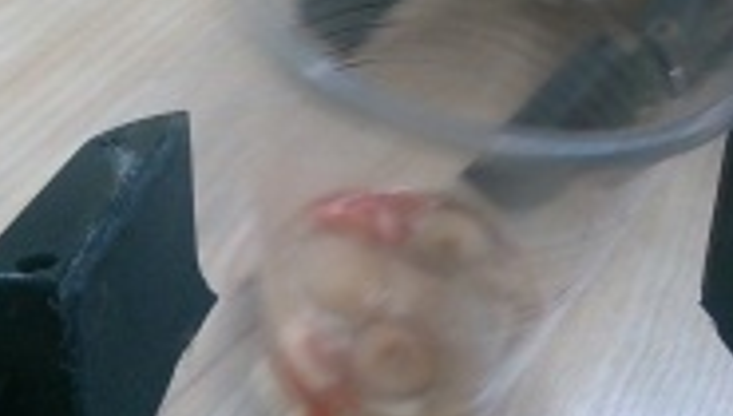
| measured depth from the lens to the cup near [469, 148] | 0.099m. |
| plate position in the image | Not found. |
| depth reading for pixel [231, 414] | 0.164m. |
